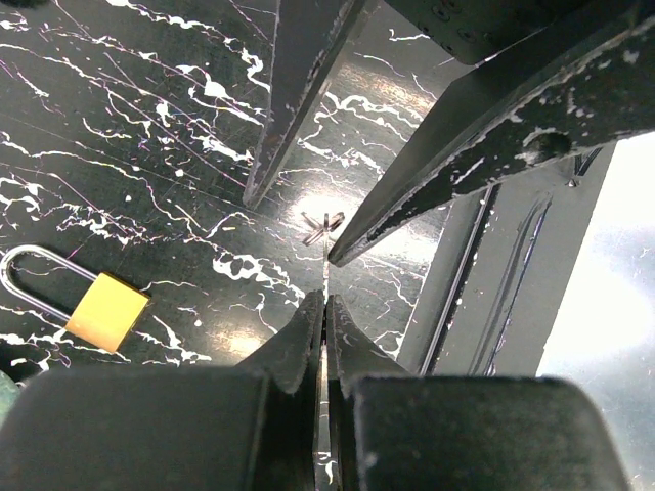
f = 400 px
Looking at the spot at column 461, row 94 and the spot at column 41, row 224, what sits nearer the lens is the spot at column 461, row 94.
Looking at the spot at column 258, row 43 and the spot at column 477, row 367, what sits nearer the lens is the spot at column 258, row 43.
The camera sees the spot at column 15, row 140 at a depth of 325 millimetres.
